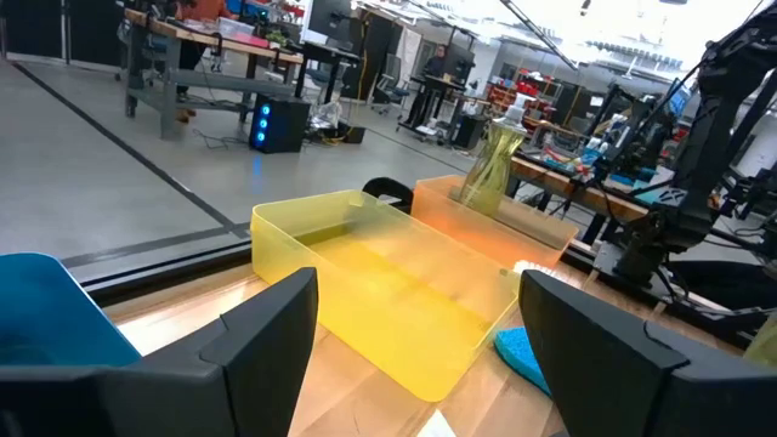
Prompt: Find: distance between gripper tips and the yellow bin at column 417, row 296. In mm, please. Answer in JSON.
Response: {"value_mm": 359}

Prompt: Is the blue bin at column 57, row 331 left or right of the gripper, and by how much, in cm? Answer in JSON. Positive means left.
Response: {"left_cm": 22.5}

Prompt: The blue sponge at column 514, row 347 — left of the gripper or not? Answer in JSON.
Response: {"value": false}

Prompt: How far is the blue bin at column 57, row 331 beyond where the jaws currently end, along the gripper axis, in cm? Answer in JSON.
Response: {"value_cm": 11.3}

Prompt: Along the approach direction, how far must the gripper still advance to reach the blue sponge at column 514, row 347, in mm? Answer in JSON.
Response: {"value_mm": 231}

